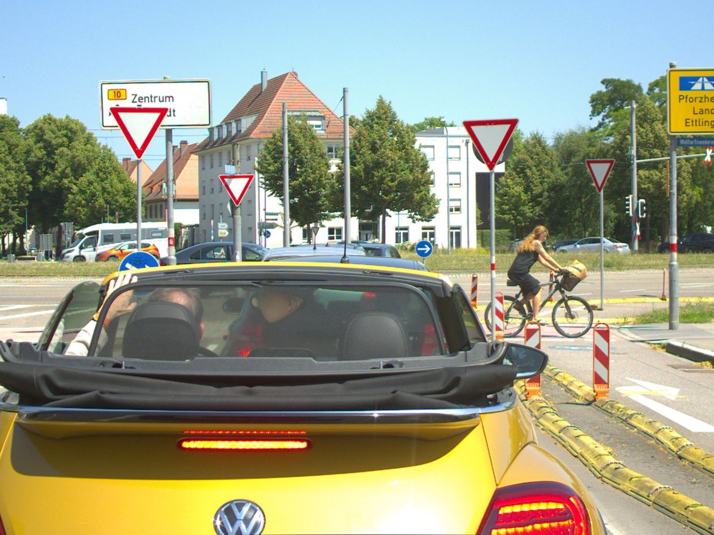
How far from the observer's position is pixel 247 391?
12.4ft

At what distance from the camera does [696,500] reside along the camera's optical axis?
29.9 ft

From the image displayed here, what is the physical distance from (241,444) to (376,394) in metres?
0.39

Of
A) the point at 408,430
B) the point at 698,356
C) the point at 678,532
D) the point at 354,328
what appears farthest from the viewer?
the point at 698,356

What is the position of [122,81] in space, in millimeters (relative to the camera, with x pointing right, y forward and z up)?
(-3911, 25478, 3074)

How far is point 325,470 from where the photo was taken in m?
3.48

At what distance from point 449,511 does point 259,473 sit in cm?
44

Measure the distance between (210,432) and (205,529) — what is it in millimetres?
312

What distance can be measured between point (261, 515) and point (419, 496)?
36 cm

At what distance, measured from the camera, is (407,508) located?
3416 mm

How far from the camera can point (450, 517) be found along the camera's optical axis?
11.3 feet

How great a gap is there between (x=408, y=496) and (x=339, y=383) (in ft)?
1.56

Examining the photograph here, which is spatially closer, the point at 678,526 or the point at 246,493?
the point at 246,493

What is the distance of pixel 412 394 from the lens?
147 inches

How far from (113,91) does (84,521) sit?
73.9 feet

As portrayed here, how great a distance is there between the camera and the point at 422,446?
3.38 m

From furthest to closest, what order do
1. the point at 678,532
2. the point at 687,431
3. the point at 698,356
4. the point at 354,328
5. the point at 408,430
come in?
1. the point at 698,356
2. the point at 687,431
3. the point at 678,532
4. the point at 354,328
5. the point at 408,430

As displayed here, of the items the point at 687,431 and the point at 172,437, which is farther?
the point at 687,431

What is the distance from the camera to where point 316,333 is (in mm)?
4636

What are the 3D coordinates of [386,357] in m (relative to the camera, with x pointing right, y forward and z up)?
(0.09, 4.65, -0.27)

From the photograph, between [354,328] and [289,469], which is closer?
[289,469]

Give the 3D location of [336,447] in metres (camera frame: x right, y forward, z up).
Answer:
(-0.04, 3.34, -0.39)

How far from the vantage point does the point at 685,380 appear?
17198 millimetres
